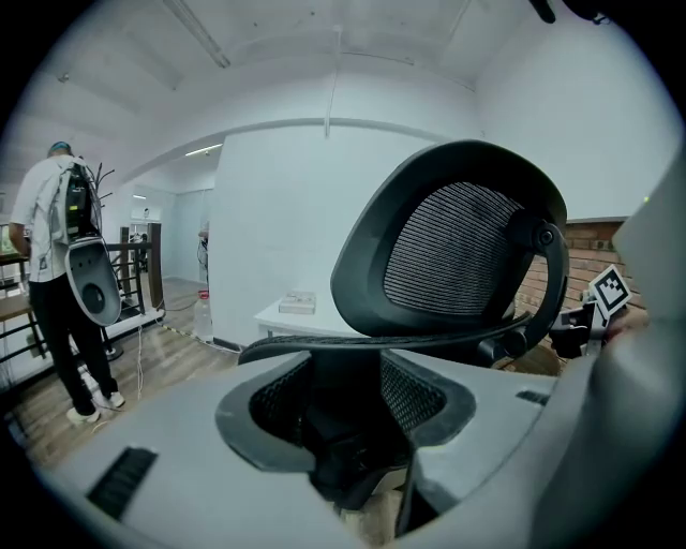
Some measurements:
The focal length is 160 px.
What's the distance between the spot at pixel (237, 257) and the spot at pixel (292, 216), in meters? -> Just about 0.61m.
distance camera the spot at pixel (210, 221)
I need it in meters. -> Around 1.22m.
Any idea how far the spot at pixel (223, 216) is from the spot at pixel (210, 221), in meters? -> Roughly 0.17m.
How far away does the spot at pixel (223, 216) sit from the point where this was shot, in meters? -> 1.21m.
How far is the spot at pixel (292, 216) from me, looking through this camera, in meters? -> 1.20m, roughly.
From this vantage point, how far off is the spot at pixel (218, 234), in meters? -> Roughly 1.23m.
